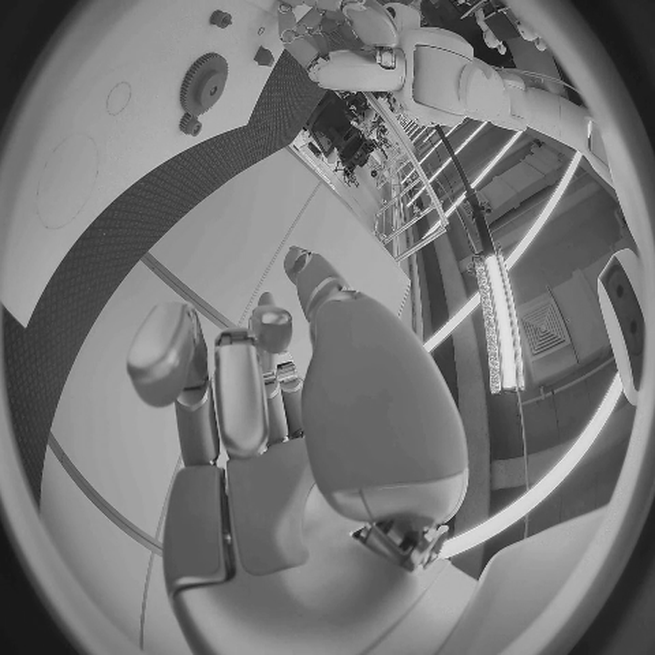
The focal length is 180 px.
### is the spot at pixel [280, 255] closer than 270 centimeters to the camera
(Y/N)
Y

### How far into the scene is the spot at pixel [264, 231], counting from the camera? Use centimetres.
109.1 centimeters

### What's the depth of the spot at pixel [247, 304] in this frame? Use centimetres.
109.3 centimeters

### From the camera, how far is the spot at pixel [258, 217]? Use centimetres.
106.7 centimeters

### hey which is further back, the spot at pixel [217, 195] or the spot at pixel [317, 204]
The spot at pixel [317, 204]

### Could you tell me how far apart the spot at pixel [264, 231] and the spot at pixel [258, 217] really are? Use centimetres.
8.2 centimeters

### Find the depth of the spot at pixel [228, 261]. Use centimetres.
102.6 centimeters

